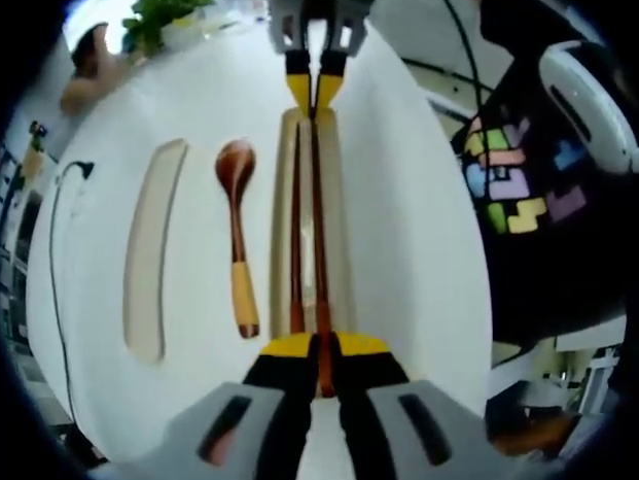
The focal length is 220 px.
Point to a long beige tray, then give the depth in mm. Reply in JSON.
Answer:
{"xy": [335, 230], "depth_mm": 159}

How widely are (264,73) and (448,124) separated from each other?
133.3cm

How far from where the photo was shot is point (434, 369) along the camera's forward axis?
4.79 inches

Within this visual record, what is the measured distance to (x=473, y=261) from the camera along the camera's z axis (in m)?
0.15

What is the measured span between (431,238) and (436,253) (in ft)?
0.04

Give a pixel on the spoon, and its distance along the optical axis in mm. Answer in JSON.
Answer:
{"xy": [238, 235], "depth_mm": 158}

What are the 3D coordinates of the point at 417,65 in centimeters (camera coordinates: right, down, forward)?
(102.2, -185.1, 153.5)

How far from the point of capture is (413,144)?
7.43 inches

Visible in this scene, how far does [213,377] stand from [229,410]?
4.35 inches

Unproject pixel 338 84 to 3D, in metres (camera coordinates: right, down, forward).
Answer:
(0.015, -0.132, 0.149)

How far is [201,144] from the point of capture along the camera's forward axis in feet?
0.65

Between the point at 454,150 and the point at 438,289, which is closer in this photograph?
the point at 438,289

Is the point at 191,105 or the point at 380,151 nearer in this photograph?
the point at 380,151

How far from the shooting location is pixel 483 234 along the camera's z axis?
213 millimetres

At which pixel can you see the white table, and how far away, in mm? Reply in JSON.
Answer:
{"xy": [413, 250], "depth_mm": 153}

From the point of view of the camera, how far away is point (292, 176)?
0.18 metres

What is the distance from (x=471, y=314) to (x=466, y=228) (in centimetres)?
7.5

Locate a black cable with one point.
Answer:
(52, 261)

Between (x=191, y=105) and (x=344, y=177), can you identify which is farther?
(x=191, y=105)

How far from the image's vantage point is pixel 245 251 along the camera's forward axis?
15.6cm

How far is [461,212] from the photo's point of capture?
0.534ft
